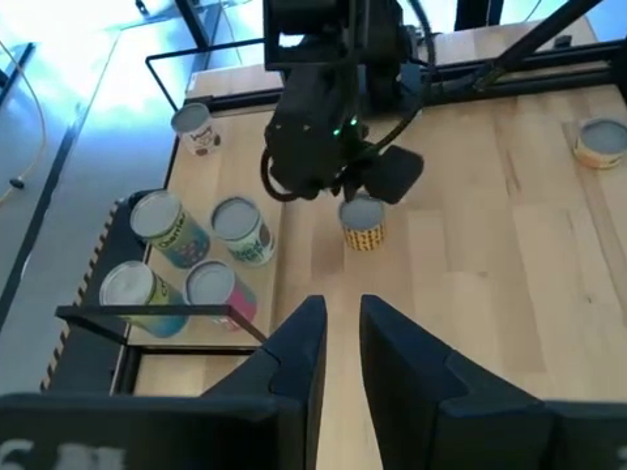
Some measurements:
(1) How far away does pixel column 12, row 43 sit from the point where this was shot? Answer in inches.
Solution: 109 in
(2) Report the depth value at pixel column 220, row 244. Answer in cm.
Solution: 61 cm
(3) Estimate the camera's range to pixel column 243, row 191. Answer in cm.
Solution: 65 cm
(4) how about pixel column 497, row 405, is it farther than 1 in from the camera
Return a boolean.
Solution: true
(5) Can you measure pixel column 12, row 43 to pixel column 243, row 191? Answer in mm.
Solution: 3096 mm
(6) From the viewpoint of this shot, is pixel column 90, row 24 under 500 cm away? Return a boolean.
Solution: true
